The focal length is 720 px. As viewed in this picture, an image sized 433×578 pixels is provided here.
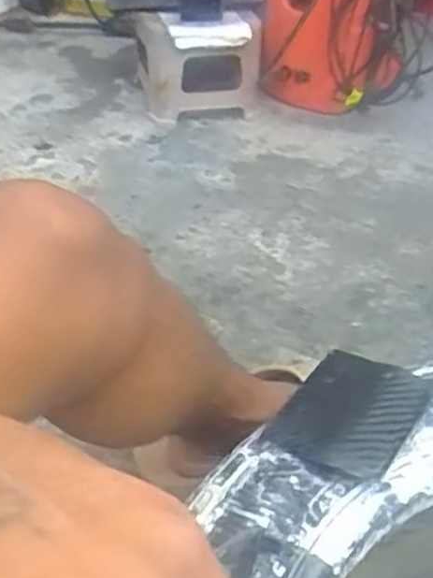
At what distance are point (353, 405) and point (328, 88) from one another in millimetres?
926

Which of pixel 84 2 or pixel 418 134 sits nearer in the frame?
pixel 418 134

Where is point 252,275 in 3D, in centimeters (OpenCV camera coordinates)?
(5.0, -1.9, 98.4)

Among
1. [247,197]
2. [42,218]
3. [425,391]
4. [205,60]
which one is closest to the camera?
[42,218]

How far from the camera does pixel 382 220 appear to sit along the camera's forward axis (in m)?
1.114

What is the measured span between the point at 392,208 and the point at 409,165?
14.8cm

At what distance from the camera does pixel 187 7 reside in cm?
126.2

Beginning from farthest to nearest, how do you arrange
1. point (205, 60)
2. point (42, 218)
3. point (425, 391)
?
point (205, 60) > point (425, 391) > point (42, 218)

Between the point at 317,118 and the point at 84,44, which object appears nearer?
the point at 317,118

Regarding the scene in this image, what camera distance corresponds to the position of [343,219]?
1.107 m

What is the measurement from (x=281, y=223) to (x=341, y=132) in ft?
0.961

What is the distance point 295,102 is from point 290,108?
3.6 cm

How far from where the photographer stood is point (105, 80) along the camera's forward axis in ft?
4.808

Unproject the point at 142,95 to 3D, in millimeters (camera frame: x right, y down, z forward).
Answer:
(-148, -387, 1409)

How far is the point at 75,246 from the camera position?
323 mm

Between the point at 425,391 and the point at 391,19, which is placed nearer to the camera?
the point at 425,391

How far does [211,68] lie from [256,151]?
0.171m

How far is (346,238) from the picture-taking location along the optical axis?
1072 mm

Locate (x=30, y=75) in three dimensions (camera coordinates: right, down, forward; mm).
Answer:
(-394, -452, 1484)

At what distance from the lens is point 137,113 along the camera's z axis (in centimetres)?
136.4

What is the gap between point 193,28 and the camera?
123.3 centimetres

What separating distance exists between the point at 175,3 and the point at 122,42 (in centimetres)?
33.2

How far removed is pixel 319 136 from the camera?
50.93 inches
